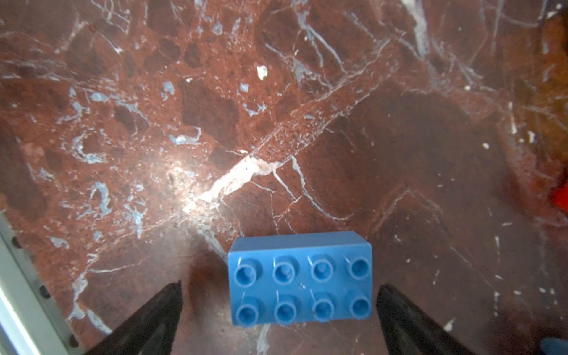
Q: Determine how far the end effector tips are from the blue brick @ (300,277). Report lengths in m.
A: Approximately 0.015 m
